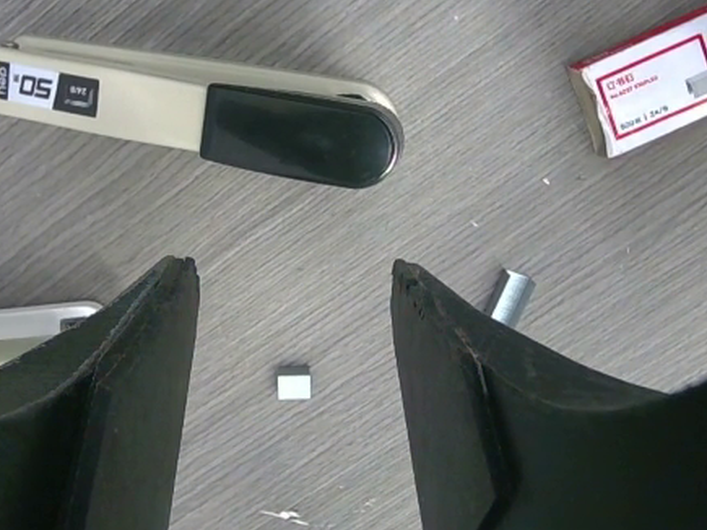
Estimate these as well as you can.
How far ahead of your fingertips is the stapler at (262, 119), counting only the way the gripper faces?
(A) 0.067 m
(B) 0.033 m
(A)
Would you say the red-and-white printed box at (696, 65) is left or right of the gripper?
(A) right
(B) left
(A)
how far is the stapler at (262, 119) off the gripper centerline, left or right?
0.010 m left.
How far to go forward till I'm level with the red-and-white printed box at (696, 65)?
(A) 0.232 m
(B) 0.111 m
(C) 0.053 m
(B)
